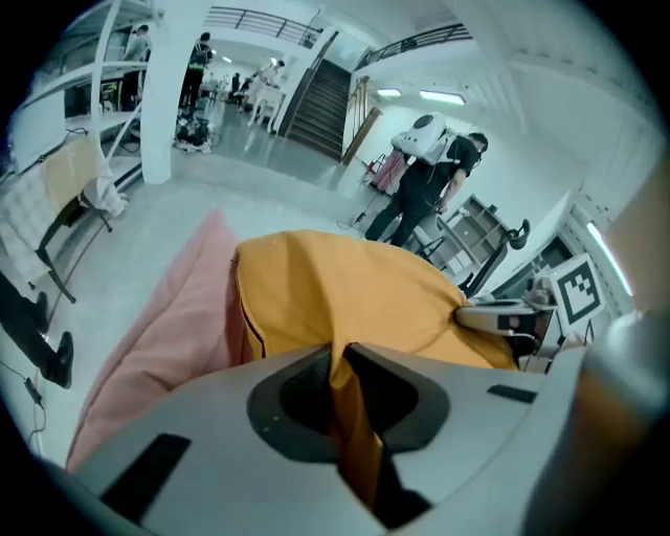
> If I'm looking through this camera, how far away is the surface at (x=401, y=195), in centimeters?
132.1 cm
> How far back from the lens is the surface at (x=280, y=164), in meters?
1.373 m
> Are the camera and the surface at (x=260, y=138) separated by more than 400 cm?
no
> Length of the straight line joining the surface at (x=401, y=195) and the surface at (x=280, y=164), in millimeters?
1218 mm
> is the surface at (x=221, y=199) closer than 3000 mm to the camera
yes
